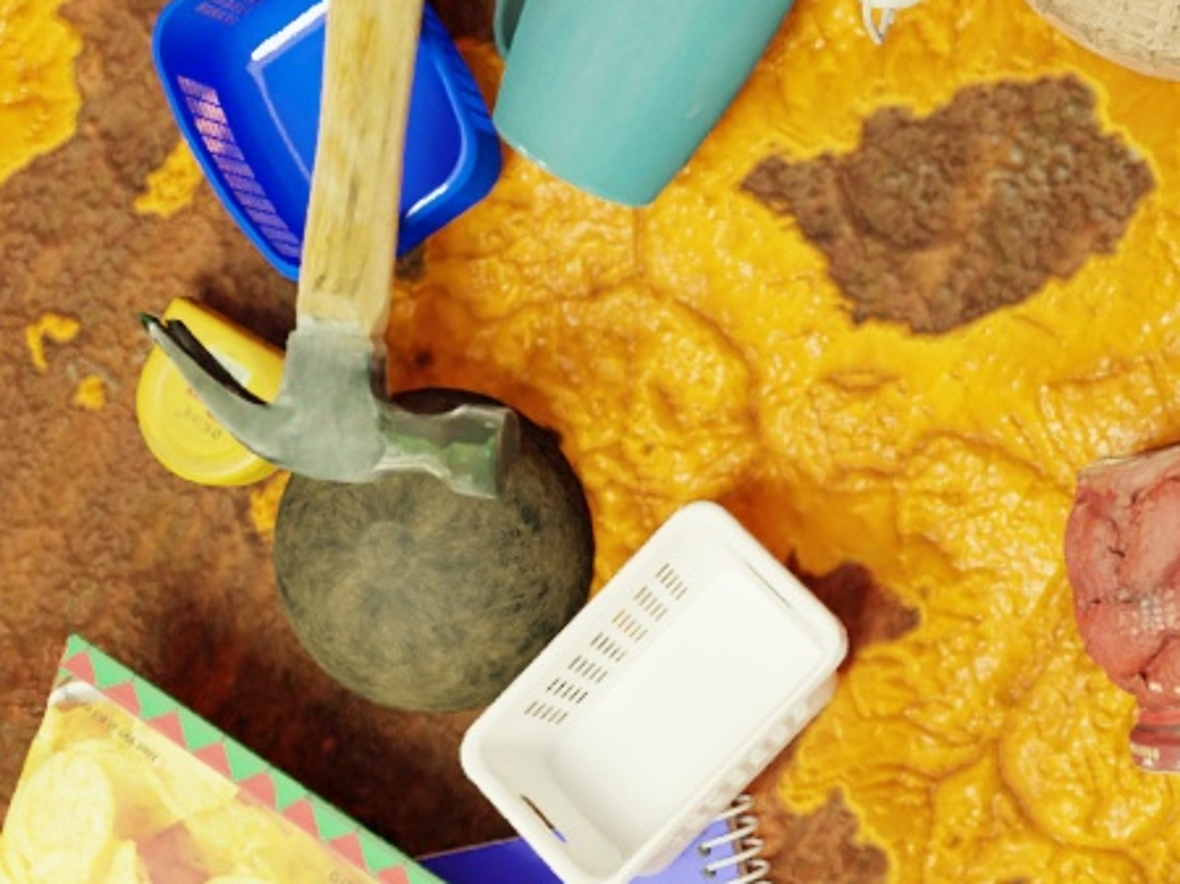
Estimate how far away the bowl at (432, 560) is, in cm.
87.0
